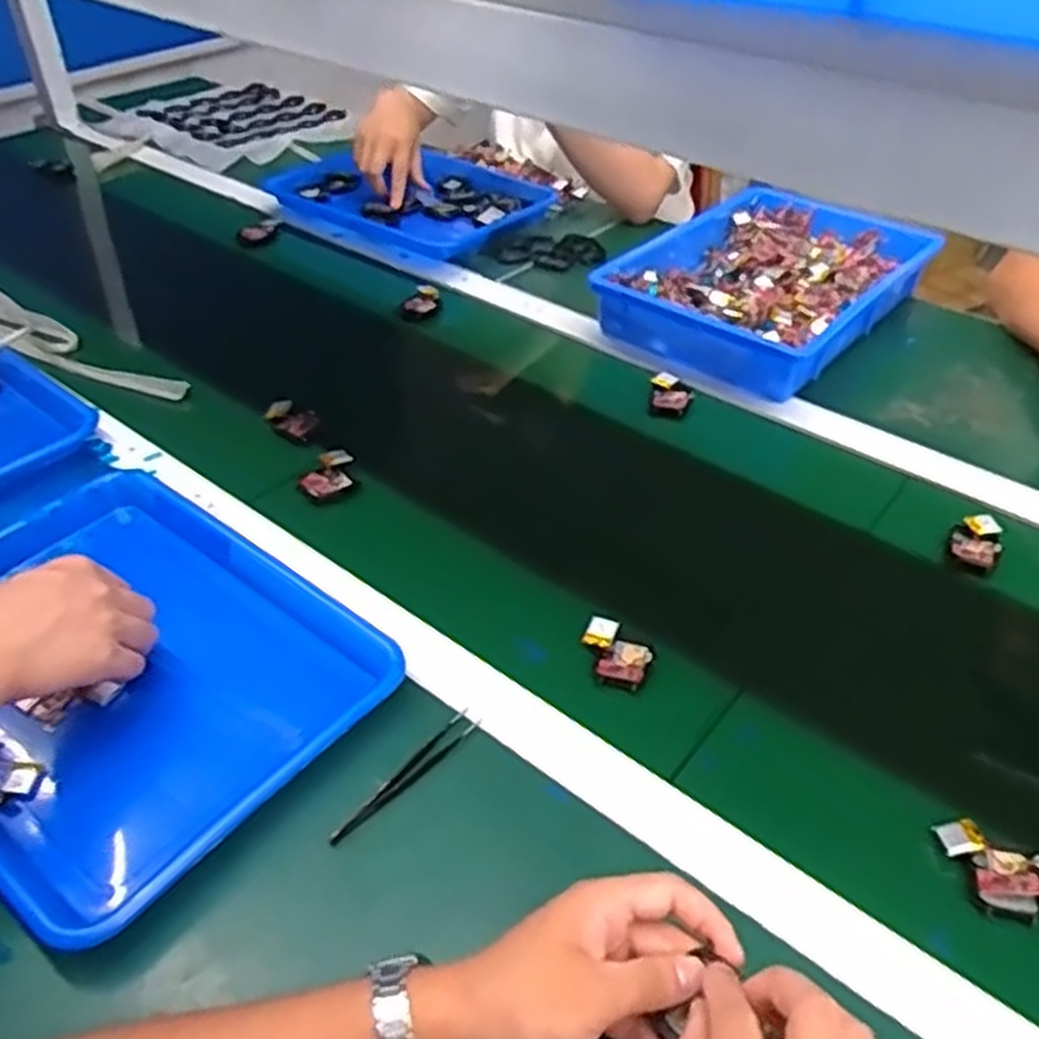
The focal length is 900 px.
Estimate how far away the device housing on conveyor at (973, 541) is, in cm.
70.5
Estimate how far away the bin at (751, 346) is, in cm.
99.8
